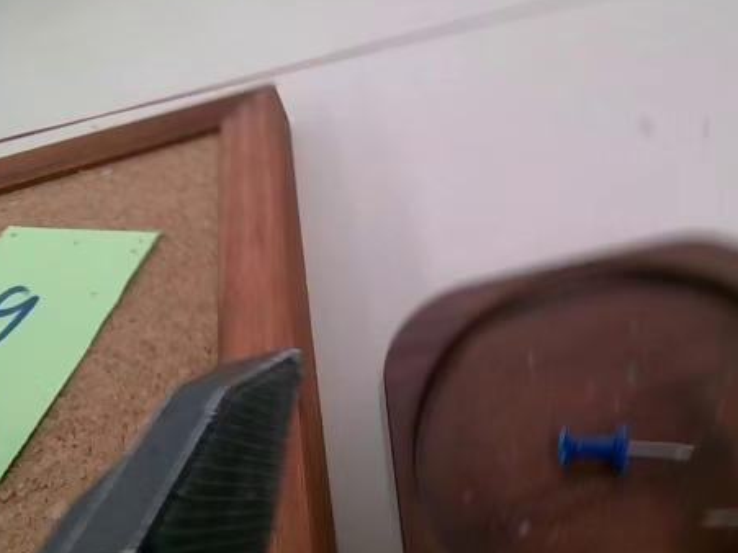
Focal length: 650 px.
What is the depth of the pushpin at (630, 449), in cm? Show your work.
Real size ≈ 2.6 cm
Endpoints: (558, 449), (693, 449)
Apparent size = 693 − 558 = 135 px
Depth = focal length × real size ÷ apparent size = 650 × 2.6 ÷ 135 = 12.5 cm
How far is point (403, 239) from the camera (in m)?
0.18
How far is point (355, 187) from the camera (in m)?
0.20
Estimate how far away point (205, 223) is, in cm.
19.7
